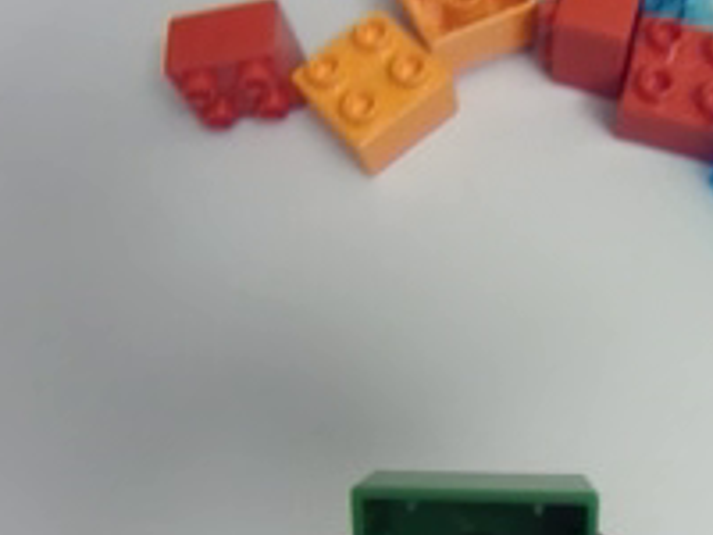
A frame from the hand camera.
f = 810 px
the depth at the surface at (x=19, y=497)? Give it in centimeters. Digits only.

21.5

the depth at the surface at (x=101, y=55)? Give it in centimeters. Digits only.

25.8

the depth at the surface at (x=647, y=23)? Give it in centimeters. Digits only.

19.9

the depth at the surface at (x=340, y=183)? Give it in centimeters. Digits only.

22.3

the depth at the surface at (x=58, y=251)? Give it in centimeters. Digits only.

23.7

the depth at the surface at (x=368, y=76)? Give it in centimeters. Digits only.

21.0

